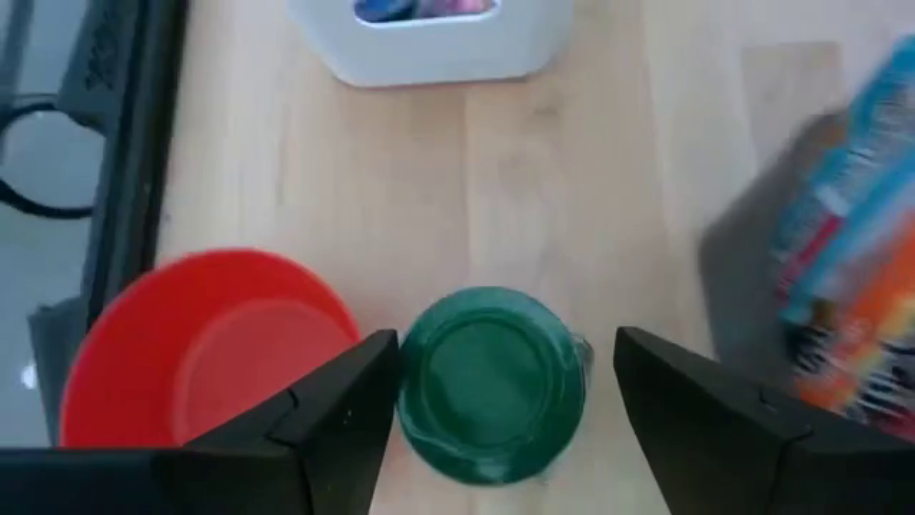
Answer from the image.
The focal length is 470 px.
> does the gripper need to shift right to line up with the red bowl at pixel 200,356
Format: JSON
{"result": false}
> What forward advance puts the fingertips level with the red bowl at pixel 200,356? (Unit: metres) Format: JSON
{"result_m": 0.08}
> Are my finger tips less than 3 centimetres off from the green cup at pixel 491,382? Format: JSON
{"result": true}
